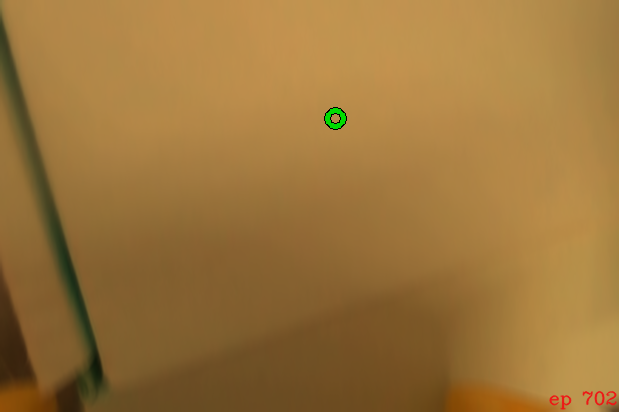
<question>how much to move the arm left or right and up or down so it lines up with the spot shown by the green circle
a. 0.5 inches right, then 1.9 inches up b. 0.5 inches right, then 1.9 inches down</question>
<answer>a</answer>
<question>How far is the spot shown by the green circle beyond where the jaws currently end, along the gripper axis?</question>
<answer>0.3 inches</answer>
